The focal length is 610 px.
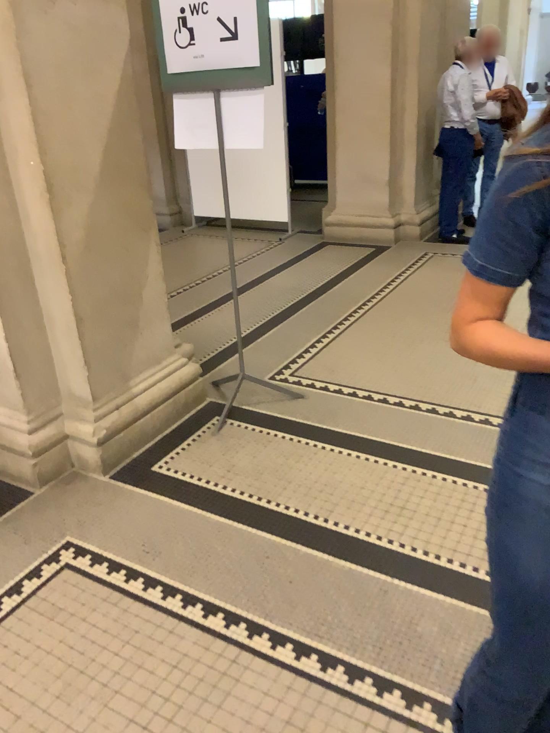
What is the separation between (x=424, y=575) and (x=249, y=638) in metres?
0.58

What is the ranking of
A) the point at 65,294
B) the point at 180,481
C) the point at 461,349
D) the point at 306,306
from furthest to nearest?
1. the point at 306,306
2. the point at 180,481
3. the point at 65,294
4. the point at 461,349

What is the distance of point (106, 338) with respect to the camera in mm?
2529

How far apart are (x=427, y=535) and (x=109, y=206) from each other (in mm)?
1722

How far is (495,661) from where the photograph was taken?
1.08 m

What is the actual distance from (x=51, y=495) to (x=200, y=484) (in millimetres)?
596

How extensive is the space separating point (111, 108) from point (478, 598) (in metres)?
2.14

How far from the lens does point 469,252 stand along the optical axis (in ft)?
3.09

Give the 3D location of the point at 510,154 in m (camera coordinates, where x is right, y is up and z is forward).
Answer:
(0.33, 0.30, 0.87)

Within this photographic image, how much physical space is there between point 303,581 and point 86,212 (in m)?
1.55

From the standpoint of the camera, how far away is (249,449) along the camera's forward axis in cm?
268

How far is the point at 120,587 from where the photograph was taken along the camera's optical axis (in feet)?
6.43

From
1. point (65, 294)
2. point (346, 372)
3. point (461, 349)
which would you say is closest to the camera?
point (461, 349)

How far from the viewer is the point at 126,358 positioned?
2674 mm

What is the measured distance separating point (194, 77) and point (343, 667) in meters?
2.17

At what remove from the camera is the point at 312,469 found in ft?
8.25

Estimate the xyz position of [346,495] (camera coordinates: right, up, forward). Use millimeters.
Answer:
(269, -501, 2342)

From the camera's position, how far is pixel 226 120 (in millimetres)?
2510

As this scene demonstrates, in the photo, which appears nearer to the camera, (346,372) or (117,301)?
(117,301)

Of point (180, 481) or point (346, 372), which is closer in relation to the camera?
point (180, 481)

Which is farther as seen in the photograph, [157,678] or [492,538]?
[157,678]

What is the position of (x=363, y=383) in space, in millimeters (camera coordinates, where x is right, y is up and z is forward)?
(451, -99, 3154)

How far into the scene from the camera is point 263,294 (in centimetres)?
450
